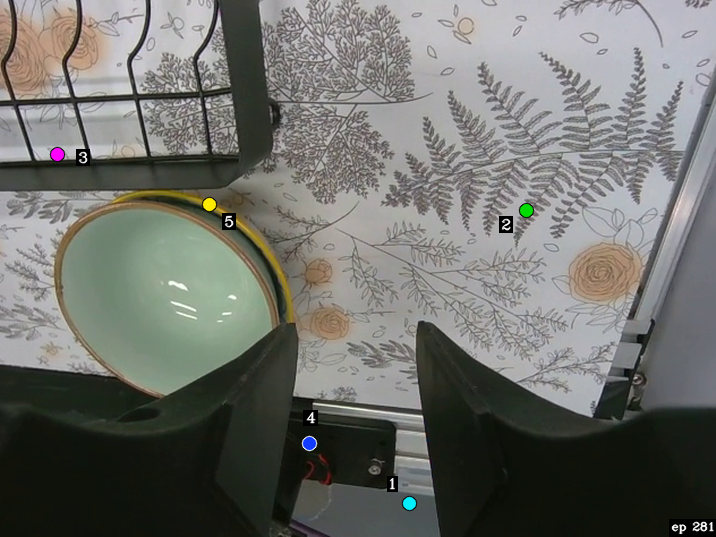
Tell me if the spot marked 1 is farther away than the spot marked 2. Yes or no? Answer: yes
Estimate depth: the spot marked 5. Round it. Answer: about 22 centimeters
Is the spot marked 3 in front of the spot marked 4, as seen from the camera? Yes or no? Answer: yes
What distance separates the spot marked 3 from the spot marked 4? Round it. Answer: about 27 centimeters
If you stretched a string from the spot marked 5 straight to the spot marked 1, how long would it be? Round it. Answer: about 31 centimeters
